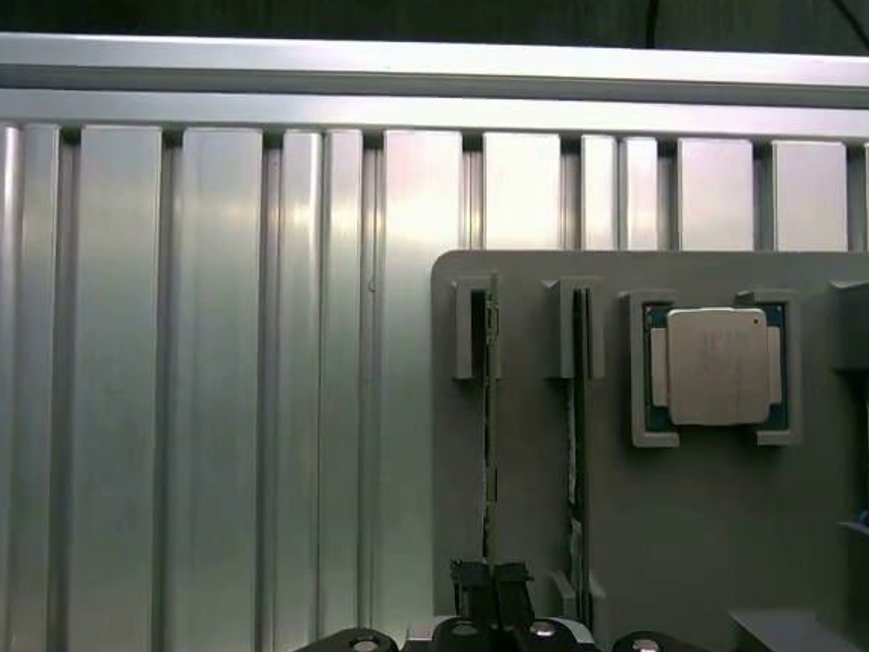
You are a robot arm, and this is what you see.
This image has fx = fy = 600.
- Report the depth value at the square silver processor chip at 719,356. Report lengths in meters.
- 0.217 m.
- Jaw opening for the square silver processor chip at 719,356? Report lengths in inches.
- 1.5 in.
